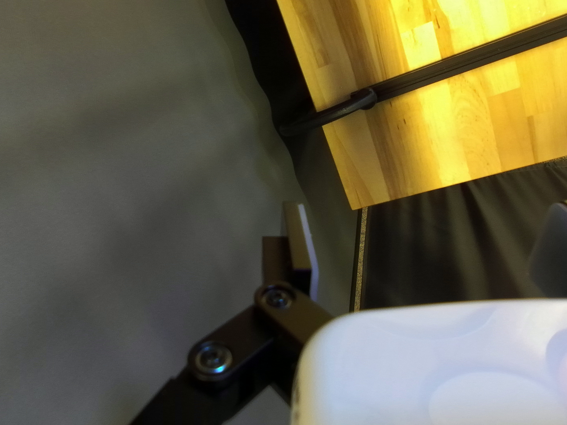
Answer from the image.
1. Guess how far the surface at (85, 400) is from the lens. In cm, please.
approx. 26.2 centimetres
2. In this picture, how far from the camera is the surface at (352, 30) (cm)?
approx. 52.0 centimetres
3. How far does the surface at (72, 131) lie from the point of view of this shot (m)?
approx. 0.324 metres
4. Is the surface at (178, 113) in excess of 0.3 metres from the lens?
yes
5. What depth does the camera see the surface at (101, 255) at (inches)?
approx. 12.2 inches
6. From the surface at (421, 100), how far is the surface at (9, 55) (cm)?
approx. 45.1 centimetres
